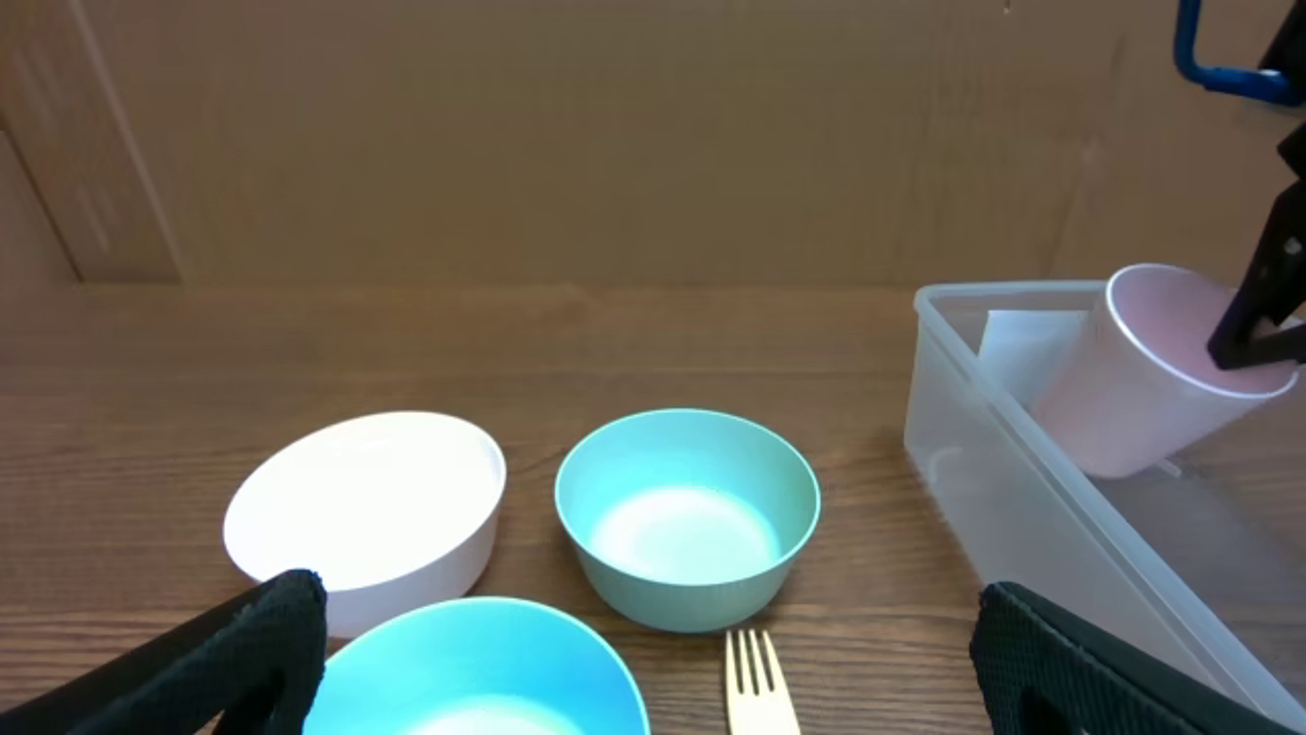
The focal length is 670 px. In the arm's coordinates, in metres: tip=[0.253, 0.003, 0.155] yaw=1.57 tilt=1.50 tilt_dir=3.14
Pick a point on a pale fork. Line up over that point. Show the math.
Pale fork: at (760, 705)
Where the gripper would land: below the picture
Offset right in the picture ≈ 0.044 m
Offset up in the picture ≈ 0.090 m
Picture right, in the arm's axes = (cos(yaw), sin(yaw)) = (cos(1.57), sin(1.57)) = (0.001, 1.000)
Picture up, in the arm's axes = (-sin(yaw), cos(yaw)) = (-1.000, 0.001)
Move = offset right · picture right + offset up · picture up = 0.044 · (0.001, 1.000) + 0.090 · (-1.000, 0.001) = (-0.090, 0.044) m
New position = tip + move = (0.253, 0.003) + (-0.090, 0.044) = (0.163, 0.047) m
Length of the move = √((-0.090)² + 0.044²) = 0.100 m
Lined up already (within 0.02 m)? 0.100 ≥ 0.02, so no
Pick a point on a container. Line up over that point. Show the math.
Container: at (1113, 531)
Where the gripper would land: below the picture
Offset right in the picture ≈ 0.149 m
Offset up in the picture ≈ 0.092 m
Picture right, in the arm's axes = (cos(yaw), sin(yaw)) = (cos(1.57), sin(1.57)) = (0.001, 1.000)
Picture up, in the arm's axes = (-sin(yaw), cos(yaw)) = (-1.000, 0.001)
Move = offset right · picture right + offset up · picture up = 0.149 · (0.001, 1.000) + 0.092 · (-1.000, 0.001) = (-0.092, 0.149) m
New position = tip + move = (0.253, 0.003) + (-0.092, 0.149) = (0.161, 0.152) m
Length of the move = √((-0.092)² + 0.149²) = 0.175 m
Lined up already (within 0.02 m)? 0.175 ≥ 0.02, so no
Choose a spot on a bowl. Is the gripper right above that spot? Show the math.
Bowl: at (686, 497)
Where the gripper would land: below the picture
Offset right in the picture ≈ 0.020 m
Offset up in the picture ≈ 0.206 m
Picture right, in the arm's axes = (cos(yaw), sin(yaw)) = (cos(1.57), sin(1.57)) = (0.001, 1.000)
Picture up, in the arm's axes = (-sin(yaw), cos(yaw)) = (-1.000, 0.001)
Move = offset right · picture right + offset up · picture up = 0.020 · (0.001, 1.000) + 0.206 · (-1.000, 0.001) = (-0.206, 0.020) m
New position = tip + move = (0.253, 0.003) + (-0.206, 0.020) = (0.047, 0.023) m
Length of the move = √((-0.206)² + 0.020²) = 0.207 m
Lined up (within 0.02 m)? 0.207 ≥ 0.02, so no
